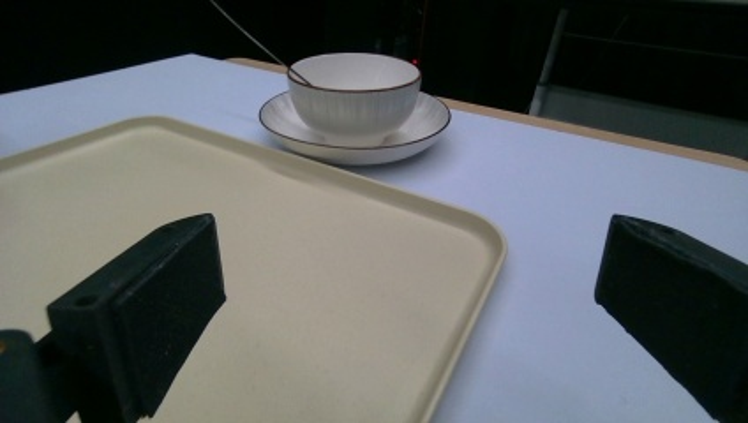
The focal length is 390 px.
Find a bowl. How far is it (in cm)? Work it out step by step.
Position in the image: (353, 103)
Edges: (291, 99), (417, 99)
Apparent size = 417 - 291 = 126 px
Actual size: about 10.2 cm
Depth = focal length * actual size / apparent size = 390 * 10.2 / 126 = 31.6 cm
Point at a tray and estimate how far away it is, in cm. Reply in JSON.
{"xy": [362, 265], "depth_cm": 23.0}
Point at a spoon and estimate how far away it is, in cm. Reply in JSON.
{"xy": [291, 71], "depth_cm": 32.5}
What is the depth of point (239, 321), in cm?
19.5
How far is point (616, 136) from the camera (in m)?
0.465
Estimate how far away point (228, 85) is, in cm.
51.7
